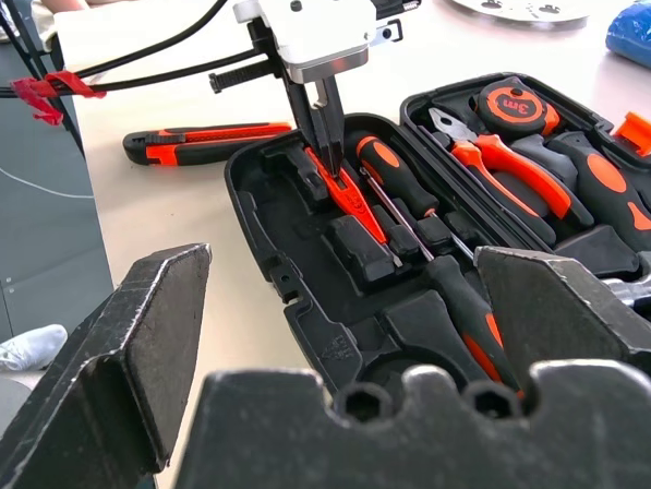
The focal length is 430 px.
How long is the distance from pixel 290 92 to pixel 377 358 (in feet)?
0.539

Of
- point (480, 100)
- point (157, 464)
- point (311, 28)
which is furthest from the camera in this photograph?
point (480, 100)

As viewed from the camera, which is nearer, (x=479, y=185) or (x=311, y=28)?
(x=311, y=28)

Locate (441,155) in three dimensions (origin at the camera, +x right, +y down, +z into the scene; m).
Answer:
(0.082, -0.063, 0.308)

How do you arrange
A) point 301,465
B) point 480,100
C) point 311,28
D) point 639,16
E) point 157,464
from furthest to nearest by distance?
point 639,16
point 480,100
point 311,28
point 157,464
point 301,465

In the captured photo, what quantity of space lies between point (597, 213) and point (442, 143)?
11.3 centimetres

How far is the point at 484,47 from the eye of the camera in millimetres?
475

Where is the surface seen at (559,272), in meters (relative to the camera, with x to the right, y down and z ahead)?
(0.039, 0.005, 0.072)

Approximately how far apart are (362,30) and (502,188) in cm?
14.5

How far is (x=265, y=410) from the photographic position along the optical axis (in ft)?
0.164

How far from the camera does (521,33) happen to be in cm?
49.9

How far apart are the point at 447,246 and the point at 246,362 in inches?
5.62

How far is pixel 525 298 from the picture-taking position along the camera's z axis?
0.083 metres

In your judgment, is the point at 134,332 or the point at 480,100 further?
the point at 480,100

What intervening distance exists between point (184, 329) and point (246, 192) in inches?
8.69

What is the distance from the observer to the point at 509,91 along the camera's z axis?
361mm

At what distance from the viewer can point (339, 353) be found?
0.219 m

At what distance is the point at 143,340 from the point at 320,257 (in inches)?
8.63

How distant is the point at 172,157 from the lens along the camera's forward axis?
35.1 cm

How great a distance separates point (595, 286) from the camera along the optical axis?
0.069 m

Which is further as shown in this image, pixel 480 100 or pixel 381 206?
pixel 480 100

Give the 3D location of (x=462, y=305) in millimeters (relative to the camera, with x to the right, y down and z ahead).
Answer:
(74, 33, 235)

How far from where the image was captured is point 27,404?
0.183 feet
